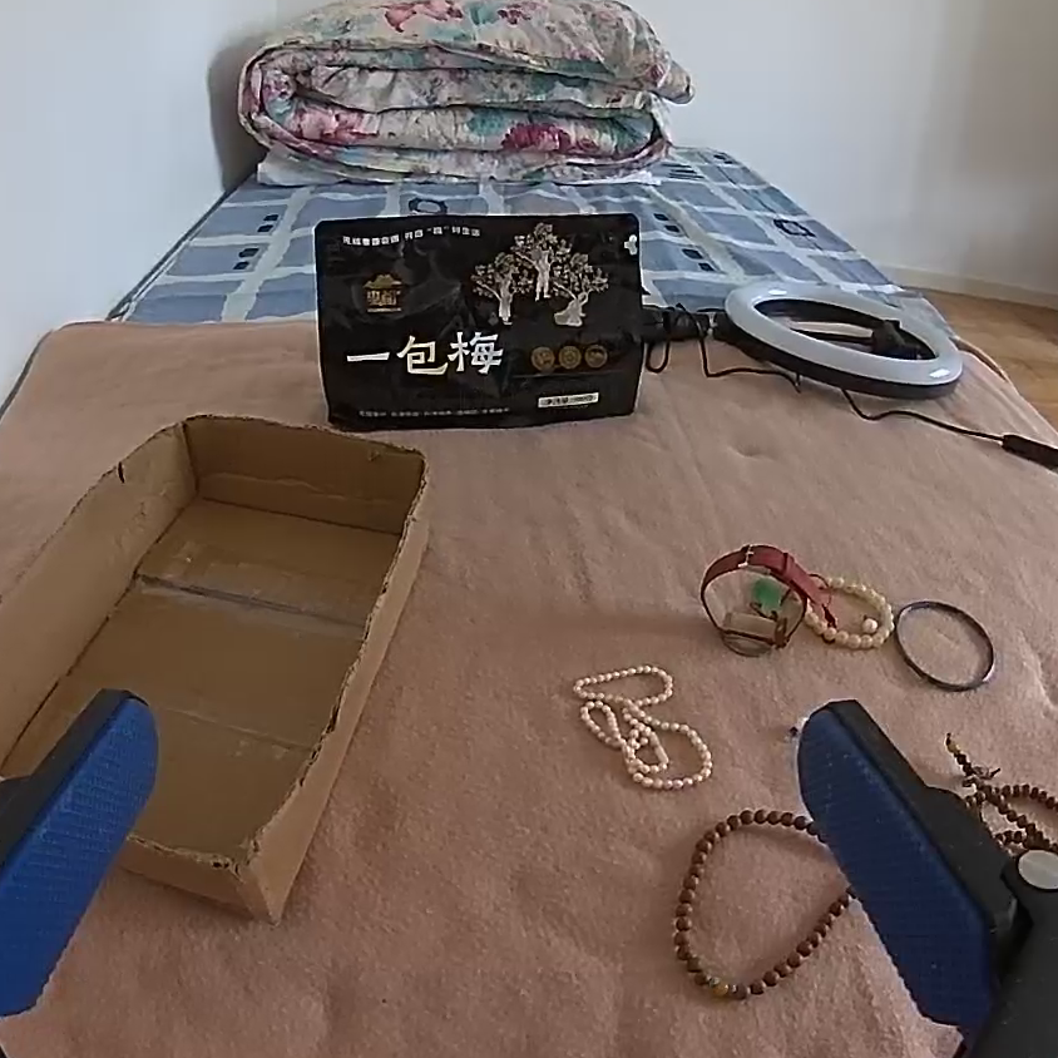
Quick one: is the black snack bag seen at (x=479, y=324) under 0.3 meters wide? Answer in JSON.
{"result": true}
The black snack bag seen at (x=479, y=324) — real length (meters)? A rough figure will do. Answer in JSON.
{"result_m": 0.24}
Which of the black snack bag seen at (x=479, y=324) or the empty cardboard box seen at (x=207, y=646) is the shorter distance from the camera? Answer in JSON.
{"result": "empty cardboard box"}
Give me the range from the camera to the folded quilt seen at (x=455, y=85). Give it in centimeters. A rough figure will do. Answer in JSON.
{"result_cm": 114}
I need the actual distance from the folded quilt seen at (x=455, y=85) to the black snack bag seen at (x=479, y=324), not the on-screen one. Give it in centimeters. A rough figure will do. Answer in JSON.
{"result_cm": 79}
